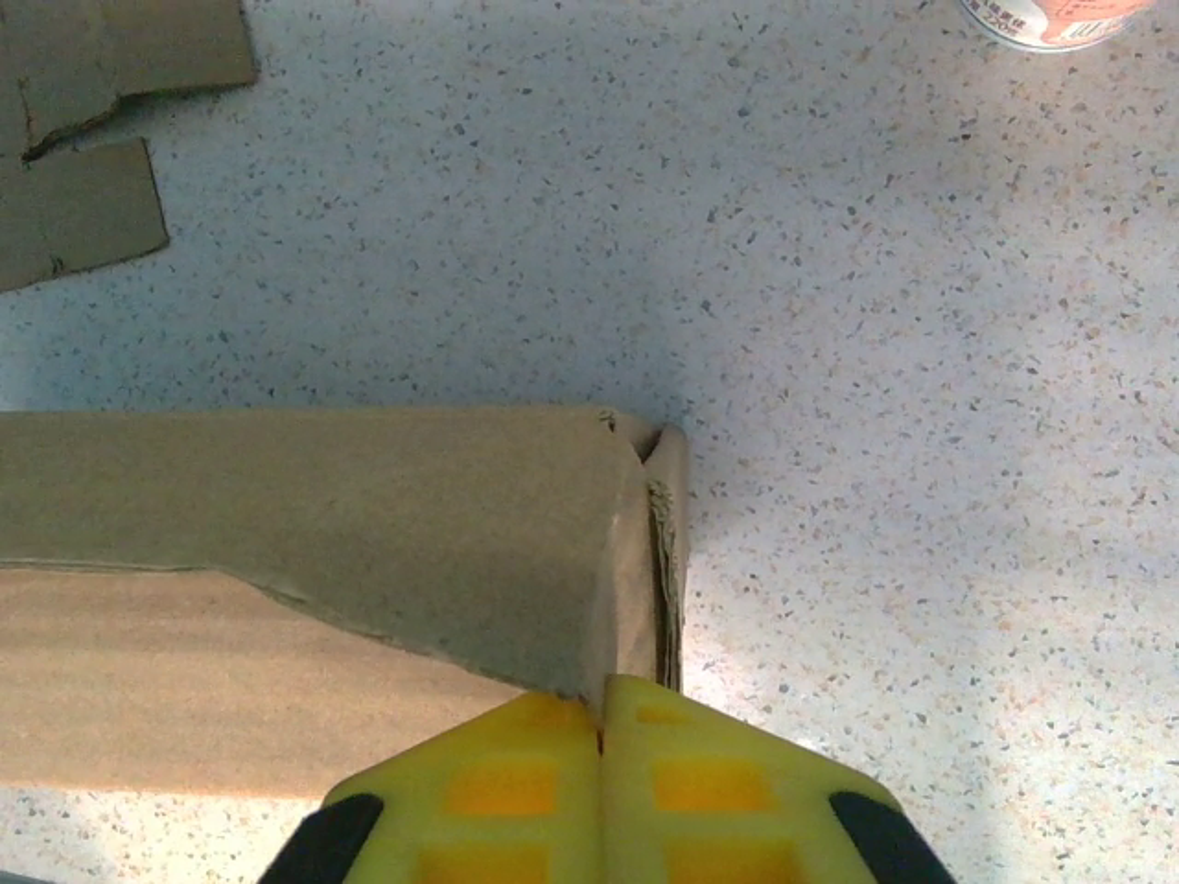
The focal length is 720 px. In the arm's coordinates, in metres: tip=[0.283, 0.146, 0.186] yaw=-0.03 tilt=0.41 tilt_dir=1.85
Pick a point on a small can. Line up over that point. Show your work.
Small can: pixel (1062, 32)
Spot straight below the gripper: (662, 512)
Gap right in the picture ~ 0.124 m
Gap up in the picture ~ 0.154 m
Picture right, in the arm's axes = (cos(yaw), sin(yaw)) = (cos(-0.03), sin(-0.03)) = (1.000, -0.030)
Picture up, in the arm's axes = (-sin(yaw), cos(yaw)) = (0.030, 1.000)
Move = gap right * picture right + gap up * picture up = 0.124 * (1.000, -0.030) + 0.154 * (0.030, 1.000) = (0.129, 0.150) m
Target = tip + move = (0.283, 0.146) + (0.129, 0.150) = (0.412, 0.296) m
Distance to move = sqrt(0.129**2 + 0.150**2) = 0.198 m
Lined up already (within 0.02 m)? 0.198 >= 0.02, so no
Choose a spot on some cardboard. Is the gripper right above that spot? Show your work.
Cardboard: pixel (76, 56)
Spot straight below the gripper: (662, 512)
Gap right in the picture ~ -0.215 m
Gap up in the picture ~ 0.171 m
Picture right, in the arm's axes = (cos(yaw), sin(yaw)) = (cos(-0.03), sin(-0.03)) = (1.000, -0.030)
Picture up, in the arm's axes = (-sin(yaw), cos(yaw)) = (0.030, 1.000)
Move = gap right * picture right + gap up * picture up = -0.215 * (1.000, -0.030) + 0.171 * (0.030, 1.000) = (-0.210, 0.177) m
Target = tip + move = (0.283, 0.146) + (-0.210, 0.177) = (0.073, 0.323) m
Distance to move = sqrt((-0.210)**2 + 0.177**2) = 0.275 m
Lined up (within 0.02 m)? 0.275 >= 0.02, so no
